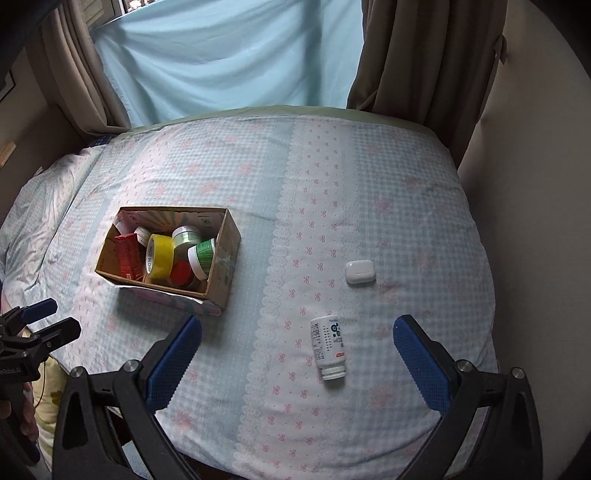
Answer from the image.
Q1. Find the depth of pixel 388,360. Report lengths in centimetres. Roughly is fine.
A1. Approx. 35 centimetres.

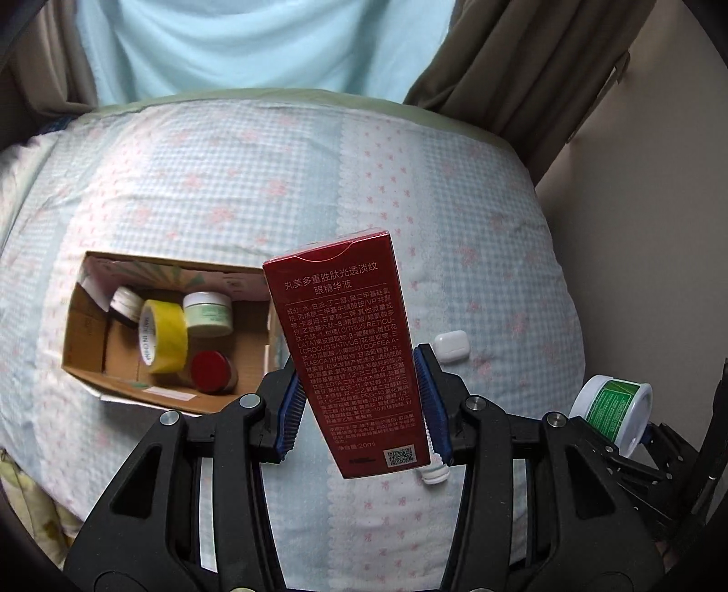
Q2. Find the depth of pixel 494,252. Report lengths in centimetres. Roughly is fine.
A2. Approx. 49 centimetres.

